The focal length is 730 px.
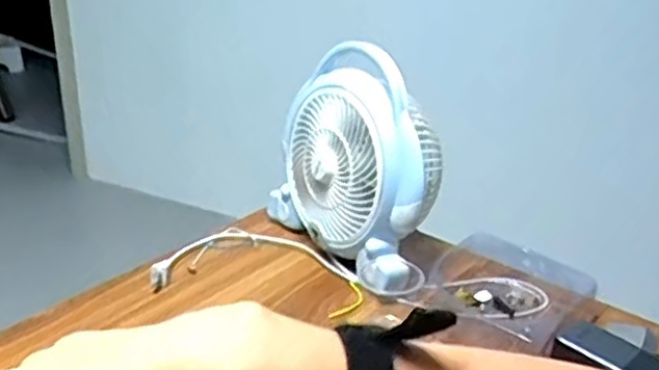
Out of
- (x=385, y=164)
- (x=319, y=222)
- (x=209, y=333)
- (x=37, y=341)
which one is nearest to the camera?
(x=209, y=333)

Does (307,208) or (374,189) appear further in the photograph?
(307,208)

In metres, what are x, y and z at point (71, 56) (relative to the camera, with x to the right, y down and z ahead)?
(-0.935, -0.465, 2.741)

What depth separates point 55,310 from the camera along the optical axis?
2.616 ft

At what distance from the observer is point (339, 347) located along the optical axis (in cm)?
30.0

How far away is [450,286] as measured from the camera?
855 mm

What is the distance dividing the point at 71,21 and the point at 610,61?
2211 millimetres

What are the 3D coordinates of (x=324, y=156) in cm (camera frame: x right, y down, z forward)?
(-0.5, -3.4, 88.1)

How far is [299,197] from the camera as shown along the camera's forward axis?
954mm

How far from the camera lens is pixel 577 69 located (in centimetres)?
95.6

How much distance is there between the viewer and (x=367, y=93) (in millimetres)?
847

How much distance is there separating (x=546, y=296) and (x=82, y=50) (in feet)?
7.29

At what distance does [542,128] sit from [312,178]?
45.1 centimetres

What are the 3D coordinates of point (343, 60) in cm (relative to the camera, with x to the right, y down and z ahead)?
(1.8, -15.0, 89.3)

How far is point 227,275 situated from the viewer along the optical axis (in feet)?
2.96

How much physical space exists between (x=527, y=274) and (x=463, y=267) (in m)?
0.08

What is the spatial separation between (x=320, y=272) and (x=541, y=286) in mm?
275

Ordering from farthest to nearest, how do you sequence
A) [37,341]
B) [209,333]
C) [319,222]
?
[319,222], [37,341], [209,333]

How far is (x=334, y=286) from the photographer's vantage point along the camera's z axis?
2.876 ft

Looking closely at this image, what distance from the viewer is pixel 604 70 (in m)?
0.89

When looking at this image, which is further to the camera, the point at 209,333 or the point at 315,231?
the point at 315,231

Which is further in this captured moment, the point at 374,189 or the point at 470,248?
the point at 470,248

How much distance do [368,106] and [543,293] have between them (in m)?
0.31
